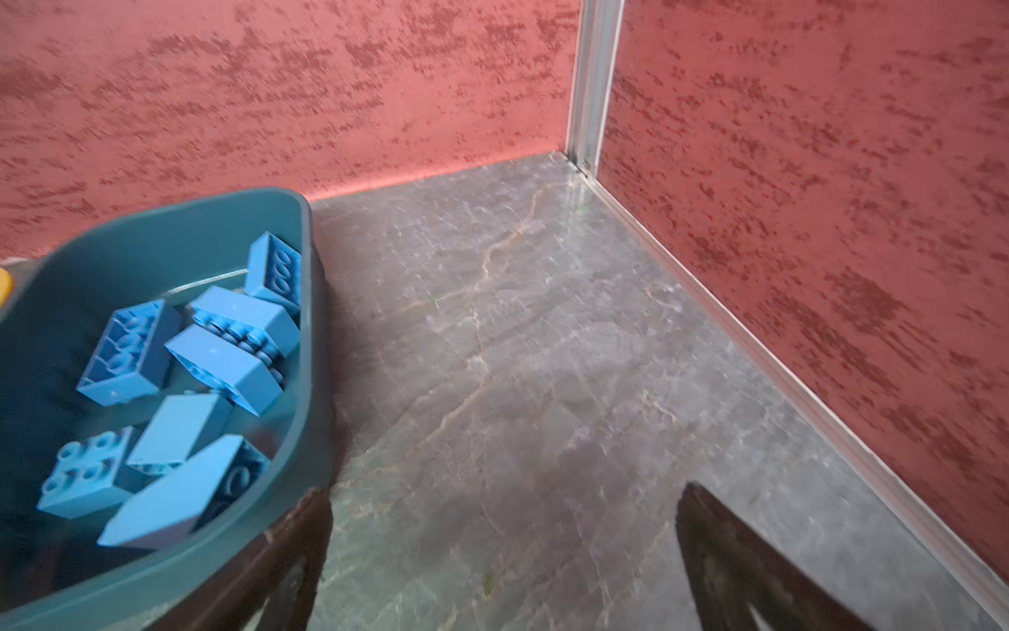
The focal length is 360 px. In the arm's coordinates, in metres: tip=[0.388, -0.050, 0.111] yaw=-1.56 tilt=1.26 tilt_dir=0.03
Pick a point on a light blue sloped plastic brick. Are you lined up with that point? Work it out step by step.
Light blue sloped plastic brick: at (127, 364)
Where the gripper would land if lowered straight down: (508, 585)
Gap right in the picture ≈ -0.233 m
Gap up in the picture ≈ 0.105 m
Picture right, in the arm's axes = (cos(yaw), sin(yaw)) = (cos(-1.56), sin(-1.56)) = (0.011, -1.000)
Picture up, in the arm's axes = (-sin(yaw), cos(yaw)) = (1.000, 0.011)
Move = gap right × picture right + gap up × picture up = -0.233 × (0.011, -1.000) + 0.105 × (1.000, 0.011) = (0.102, 0.234) m
Target = tip + move = (0.388, -0.050) + (0.102, 0.234) = (0.490, 0.184) m
Distance to move = √(0.102² + 0.234²) = 0.255 m
Lined up (within 0.02 m)? 0.255 ≥ 0.02, so no
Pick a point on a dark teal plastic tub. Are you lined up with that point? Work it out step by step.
Dark teal plastic tub: at (163, 253)
Where the gripper would land if lowered straight down: (508, 585)
Gap right in the picture ≈ -0.258 m
Gap up in the picture ≈ 0.192 m
Picture right, in the arm's axes = (cos(yaw), sin(yaw)) = (cos(-1.56), sin(-1.56)) = (0.011, -1.000)
Picture up, in the arm's axes = (-sin(yaw), cos(yaw)) = (1.000, 0.011)
Move = gap right × picture right + gap up × picture up = -0.258 × (0.011, -1.000) + 0.192 × (1.000, 0.011) = (0.189, 0.260) m
Target = tip + move = (0.388, -0.050) + (0.189, 0.260) = (0.577, 0.210) m
Distance to move = √(0.189² + 0.260²) = 0.321 m
Lined up (within 0.02 m)? 0.321 ≥ 0.02, so no
